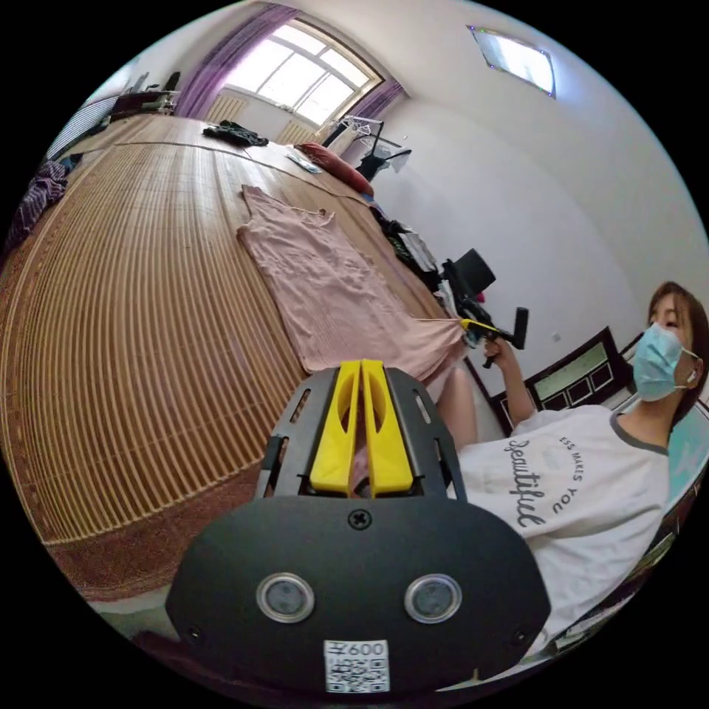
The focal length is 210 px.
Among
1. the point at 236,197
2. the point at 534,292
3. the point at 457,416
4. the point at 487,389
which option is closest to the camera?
the point at 236,197

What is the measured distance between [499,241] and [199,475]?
4.06 m

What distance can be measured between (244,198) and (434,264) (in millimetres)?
1260

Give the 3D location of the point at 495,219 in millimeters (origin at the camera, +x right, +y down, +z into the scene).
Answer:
(2241, -2344, 2490)

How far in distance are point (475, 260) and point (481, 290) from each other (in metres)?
0.44

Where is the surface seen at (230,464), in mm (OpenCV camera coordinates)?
(-169, 134, 221)

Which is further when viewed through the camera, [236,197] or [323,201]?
[323,201]

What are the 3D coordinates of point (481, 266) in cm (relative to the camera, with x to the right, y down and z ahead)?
(162.0, -127.2, 232.5)

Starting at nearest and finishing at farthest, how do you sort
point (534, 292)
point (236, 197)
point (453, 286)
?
point (236, 197) < point (453, 286) < point (534, 292)

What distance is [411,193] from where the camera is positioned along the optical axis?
3104 mm

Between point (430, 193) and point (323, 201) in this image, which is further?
point (430, 193)

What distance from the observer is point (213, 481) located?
195mm

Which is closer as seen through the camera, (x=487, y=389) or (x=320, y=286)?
(x=320, y=286)

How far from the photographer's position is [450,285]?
1.18 meters

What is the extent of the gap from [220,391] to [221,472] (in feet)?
0.37

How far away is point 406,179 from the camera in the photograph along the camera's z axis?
3.03 metres

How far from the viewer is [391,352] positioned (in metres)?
0.59

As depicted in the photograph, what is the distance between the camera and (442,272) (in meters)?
1.27

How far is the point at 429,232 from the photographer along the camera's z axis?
3.21 meters

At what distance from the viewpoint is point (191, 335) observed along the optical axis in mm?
258

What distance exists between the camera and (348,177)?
1415mm

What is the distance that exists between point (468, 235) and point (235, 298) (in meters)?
3.85

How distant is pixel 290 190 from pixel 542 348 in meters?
3.92
